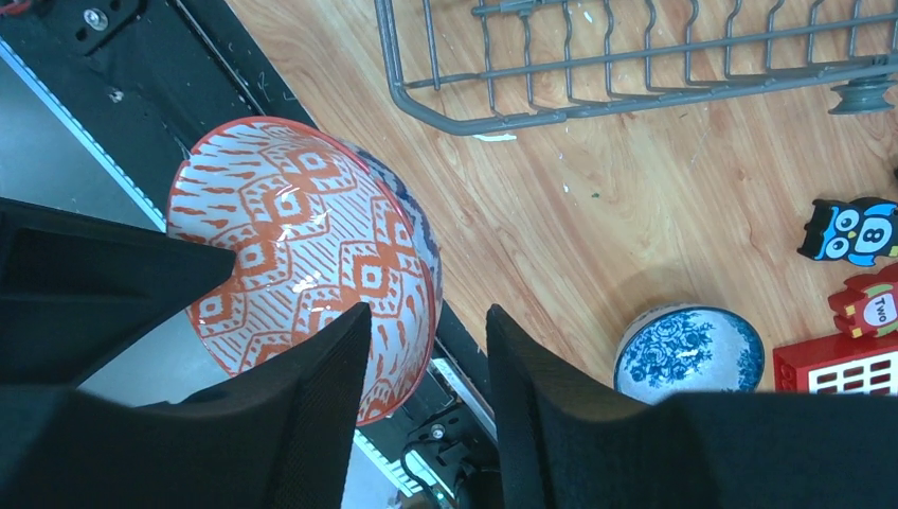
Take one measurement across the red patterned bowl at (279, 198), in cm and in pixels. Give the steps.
Physical size ~ 11.3 cm
Edges: (167, 211), (437, 315)
Apparent size = sqrt((437 - 167)**2 + (315 - 211)**2) = 289 px
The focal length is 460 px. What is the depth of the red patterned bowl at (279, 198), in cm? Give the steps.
Depth = focal length * physical size / apparent size = 460 * 11.3 / 289 = 18.0 cm
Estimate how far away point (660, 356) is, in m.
0.410
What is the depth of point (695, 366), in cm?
40.5
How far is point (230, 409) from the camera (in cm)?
6.1
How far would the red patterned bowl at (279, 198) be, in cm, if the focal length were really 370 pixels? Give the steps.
Depth = focal length * physical size / apparent size = 370 * 11.3 / 289 = 14.5 cm
